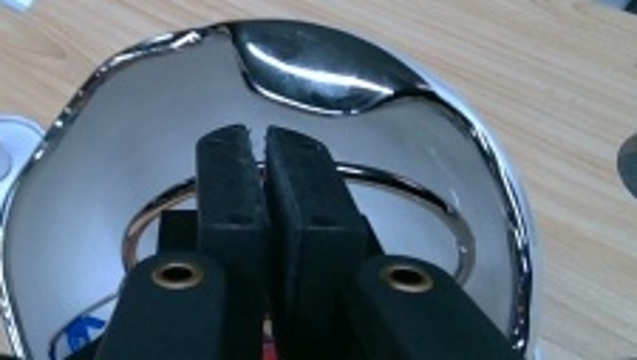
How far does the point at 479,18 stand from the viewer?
325 millimetres

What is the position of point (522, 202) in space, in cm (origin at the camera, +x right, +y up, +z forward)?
(4.1, -0.5, 13.9)

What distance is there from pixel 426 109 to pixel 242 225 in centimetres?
7.4

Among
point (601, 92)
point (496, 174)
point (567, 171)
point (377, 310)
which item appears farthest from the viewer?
point (601, 92)

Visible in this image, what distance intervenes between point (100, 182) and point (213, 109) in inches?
1.59

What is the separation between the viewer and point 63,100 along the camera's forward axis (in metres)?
0.291

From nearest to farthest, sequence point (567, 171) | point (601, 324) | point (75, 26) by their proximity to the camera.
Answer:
point (601, 324) < point (567, 171) < point (75, 26)

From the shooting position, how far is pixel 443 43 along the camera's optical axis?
31.5 cm

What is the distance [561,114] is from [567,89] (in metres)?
0.016

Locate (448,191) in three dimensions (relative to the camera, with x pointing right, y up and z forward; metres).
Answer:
(0.029, -0.002, 0.150)

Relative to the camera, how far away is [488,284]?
5.64 inches

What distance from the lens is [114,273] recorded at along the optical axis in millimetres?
181

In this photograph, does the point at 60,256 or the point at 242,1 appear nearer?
the point at 60,256

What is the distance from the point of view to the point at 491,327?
0.224ft

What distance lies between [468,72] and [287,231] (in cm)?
23.9

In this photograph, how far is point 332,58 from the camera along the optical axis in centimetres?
14.4

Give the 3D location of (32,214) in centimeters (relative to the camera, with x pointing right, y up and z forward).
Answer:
(-7.8, -0.9, 15.7)

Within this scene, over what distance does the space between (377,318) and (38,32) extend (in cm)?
31.2

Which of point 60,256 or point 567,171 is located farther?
point 567,171

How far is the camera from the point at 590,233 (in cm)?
25.7

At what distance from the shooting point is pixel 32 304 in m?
0.156

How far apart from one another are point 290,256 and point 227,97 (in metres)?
0.095

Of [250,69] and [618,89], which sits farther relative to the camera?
[618,89]
